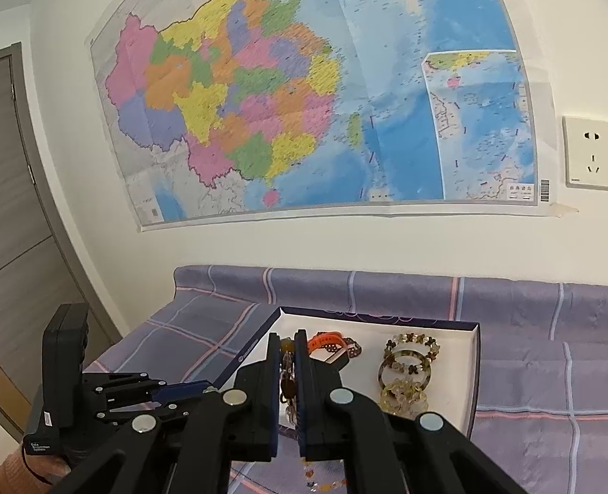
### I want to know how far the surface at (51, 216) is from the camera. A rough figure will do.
1012 mm.

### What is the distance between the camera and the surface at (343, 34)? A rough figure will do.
302 mm.

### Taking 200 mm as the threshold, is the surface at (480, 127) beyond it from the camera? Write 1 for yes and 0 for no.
1

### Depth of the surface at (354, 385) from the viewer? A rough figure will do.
308 mm.

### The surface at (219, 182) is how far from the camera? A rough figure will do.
527 mm.

